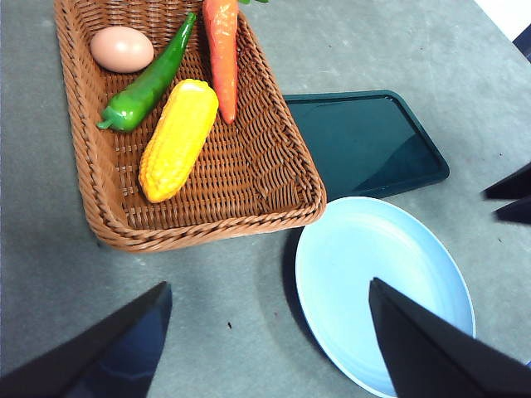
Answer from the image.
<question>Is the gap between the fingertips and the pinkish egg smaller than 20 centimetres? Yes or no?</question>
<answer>no</answer>
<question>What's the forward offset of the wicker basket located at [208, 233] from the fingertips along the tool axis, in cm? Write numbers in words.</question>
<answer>fifteen centimetres</answer>
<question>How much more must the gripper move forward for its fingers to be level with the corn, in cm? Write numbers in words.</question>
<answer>twenty-two centimetres</answer>
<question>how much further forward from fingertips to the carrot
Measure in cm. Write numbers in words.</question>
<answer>thirty-three centimetres</answer>
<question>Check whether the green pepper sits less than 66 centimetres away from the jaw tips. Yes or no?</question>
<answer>yes</answer>
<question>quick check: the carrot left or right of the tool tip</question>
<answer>left</answer>
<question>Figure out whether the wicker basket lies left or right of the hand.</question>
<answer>left</answer>
